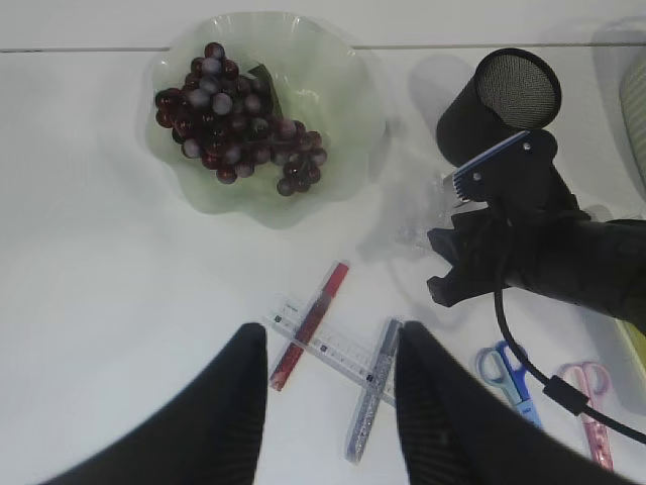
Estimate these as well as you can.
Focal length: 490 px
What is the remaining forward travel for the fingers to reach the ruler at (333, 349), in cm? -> Still 29.3 cm.
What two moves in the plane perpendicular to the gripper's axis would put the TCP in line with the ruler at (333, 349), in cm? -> It's 0.5 cm to the right and 20.3 cm down.
